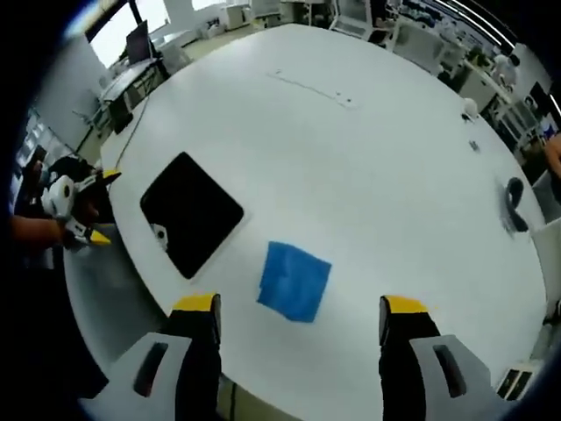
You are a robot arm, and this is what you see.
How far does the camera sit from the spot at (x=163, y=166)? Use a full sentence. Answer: The camera sees the spot at (x=163, y=166) at a depth of 335 millimeters.
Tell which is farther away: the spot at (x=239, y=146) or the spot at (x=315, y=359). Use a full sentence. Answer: Of the spot at (x=239, y=146) and the spot at (x=315, y=359), the one farther from the camera is the spot at (x=239, y=146).
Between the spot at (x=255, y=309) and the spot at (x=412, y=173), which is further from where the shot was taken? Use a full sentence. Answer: Of the pair the spot at (x=412, y=173) and the spot at (x=255, y=309), the one farther out is the spot at (x=412, y=173).
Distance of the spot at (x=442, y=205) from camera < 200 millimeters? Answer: No.
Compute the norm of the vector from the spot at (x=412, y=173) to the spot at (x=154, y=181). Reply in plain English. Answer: Straight-line distance, the spot at (x=412, y=173) to the spot at (x=154, y=181): 546 millimeters.
